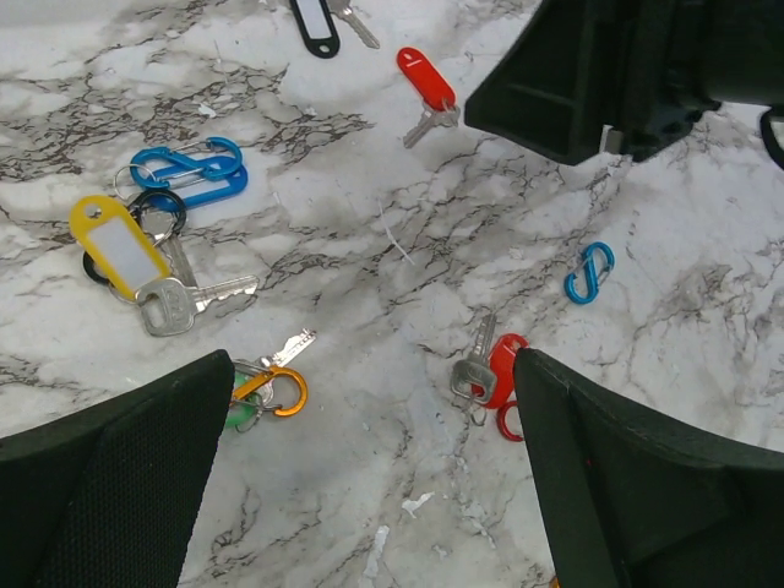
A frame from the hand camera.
(1) When the orange carabiner at <281, 392> is moved to the yellow tag at <119, 248>, does it go right or left in the photo?
Solution: left
(2) Of the silver key at <184, 301> and the blue carabiner at <190, 169>, which is farther away from the fingertips on the gripper?
Solution: the blue carabiner
(3) Moving the gripper 0.04 meters ahead, are its fingertips carried past the yellow tag at <119, 248>? Reply YES or NO.
Solution: NO
(4) Moving 0.016 meters along the pointing direction, do the gripper's fingertips overshoot the orange carabiner at <281, 392>? Reply YES or NO.
Solution: NO
